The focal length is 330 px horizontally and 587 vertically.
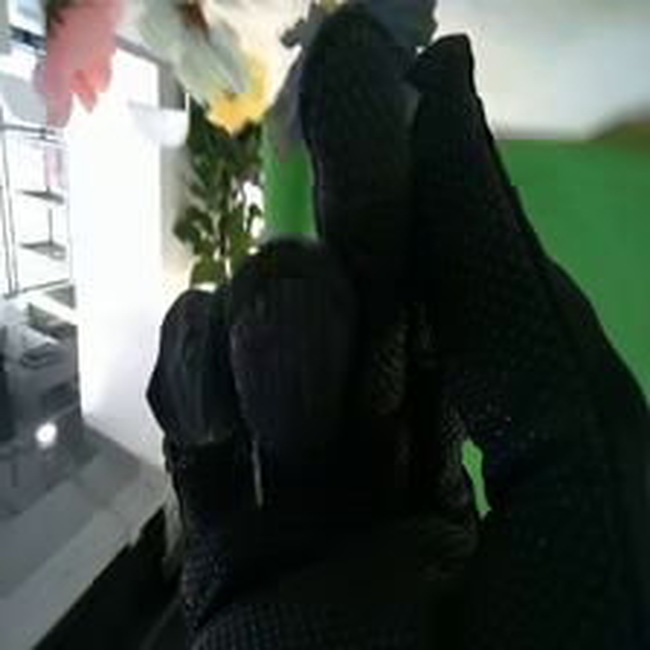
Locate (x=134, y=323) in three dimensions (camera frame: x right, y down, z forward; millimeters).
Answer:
(-1715, 5, 2894)

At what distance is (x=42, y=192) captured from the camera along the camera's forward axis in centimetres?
340.2

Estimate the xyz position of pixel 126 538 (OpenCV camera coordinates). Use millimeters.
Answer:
(-1671, 1004, 2690)

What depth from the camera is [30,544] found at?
8.454 ft

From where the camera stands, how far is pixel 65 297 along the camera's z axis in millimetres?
3643

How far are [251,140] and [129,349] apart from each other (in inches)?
60.28

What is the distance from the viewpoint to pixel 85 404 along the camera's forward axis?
317.0 centimetres

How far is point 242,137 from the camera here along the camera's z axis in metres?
2.811

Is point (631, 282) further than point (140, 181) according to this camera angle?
No

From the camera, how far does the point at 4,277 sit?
354.4 cm

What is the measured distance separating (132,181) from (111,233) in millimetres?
357

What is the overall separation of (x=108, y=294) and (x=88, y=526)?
1.127 metres

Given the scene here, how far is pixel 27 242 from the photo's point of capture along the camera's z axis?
353.8 centimetres

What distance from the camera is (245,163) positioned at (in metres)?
2.867

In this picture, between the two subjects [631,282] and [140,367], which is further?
[140,367]

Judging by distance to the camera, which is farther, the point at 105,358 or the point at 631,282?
the point at 105,358

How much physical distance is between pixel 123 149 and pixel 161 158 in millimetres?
376

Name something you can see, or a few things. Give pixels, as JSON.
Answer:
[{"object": "creamy white bloom", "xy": [195, 50]}]
